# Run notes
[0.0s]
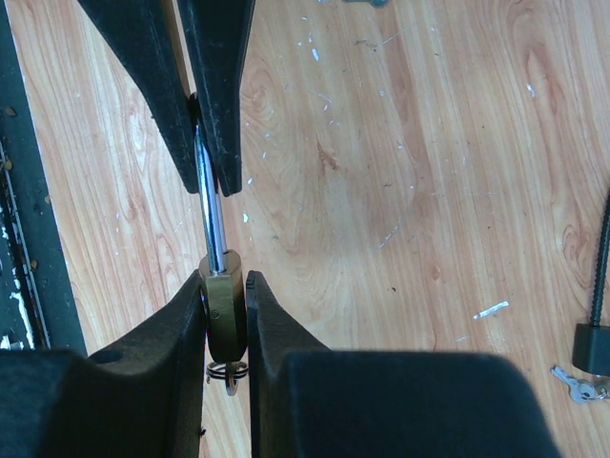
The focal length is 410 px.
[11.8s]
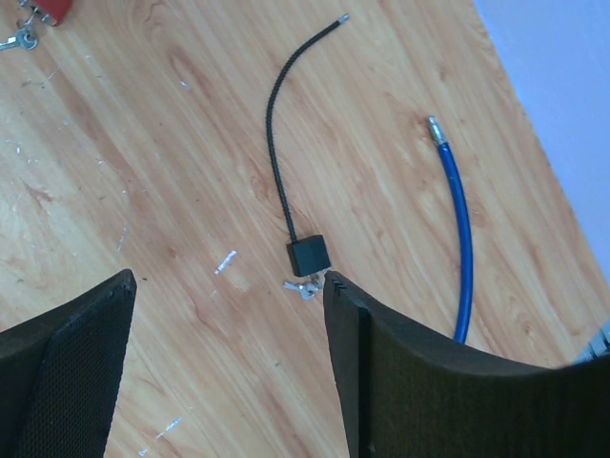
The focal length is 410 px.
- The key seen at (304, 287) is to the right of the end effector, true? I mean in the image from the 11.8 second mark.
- Yes
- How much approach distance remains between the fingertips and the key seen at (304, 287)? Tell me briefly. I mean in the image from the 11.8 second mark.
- About 12 centimetres along the axis.
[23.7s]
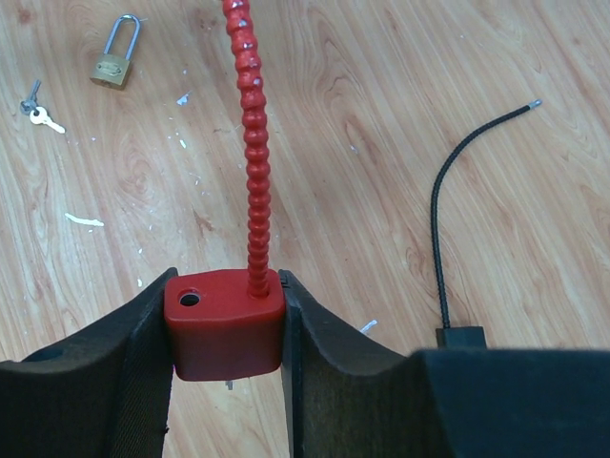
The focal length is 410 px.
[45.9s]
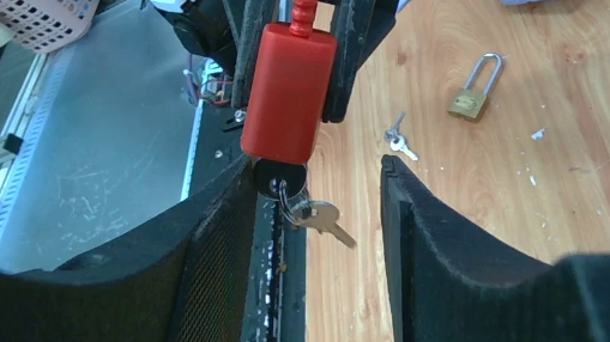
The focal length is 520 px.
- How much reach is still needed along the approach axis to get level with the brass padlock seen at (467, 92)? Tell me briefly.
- The brass padlock seen at (467, 92) is 23 centimetres ahead.
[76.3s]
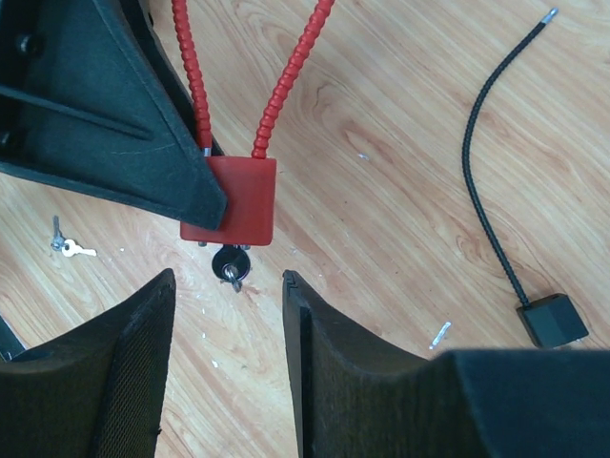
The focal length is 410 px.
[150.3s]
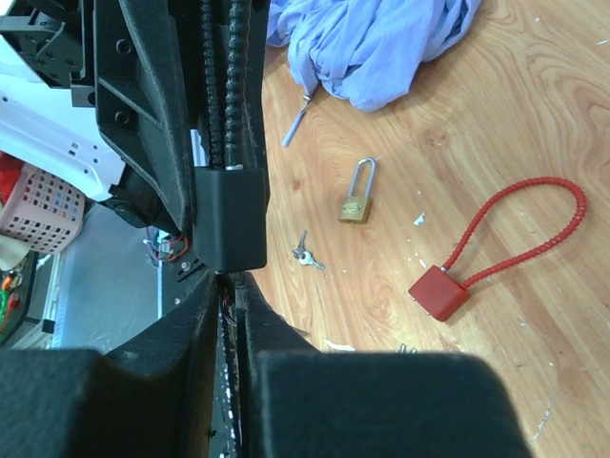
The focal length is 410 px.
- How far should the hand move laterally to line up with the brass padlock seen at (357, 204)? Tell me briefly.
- For the brass padlock seen at (357, 204): 12 centimetres right.
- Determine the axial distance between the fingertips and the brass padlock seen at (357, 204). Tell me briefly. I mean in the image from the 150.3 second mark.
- About 21 centimetres.
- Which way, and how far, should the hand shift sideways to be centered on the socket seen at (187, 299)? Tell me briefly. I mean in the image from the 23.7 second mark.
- Estimate: 1 centimetre left.
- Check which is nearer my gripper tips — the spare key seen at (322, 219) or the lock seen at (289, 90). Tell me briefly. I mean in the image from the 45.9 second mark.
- The closer one is the spare key.
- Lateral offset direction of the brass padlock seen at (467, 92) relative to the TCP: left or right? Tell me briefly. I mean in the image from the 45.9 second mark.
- The brass padlock seen at (467, 92)? right.
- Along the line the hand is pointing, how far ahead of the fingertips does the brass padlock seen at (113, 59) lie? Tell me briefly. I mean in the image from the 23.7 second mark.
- Approx. 27 centimetres.
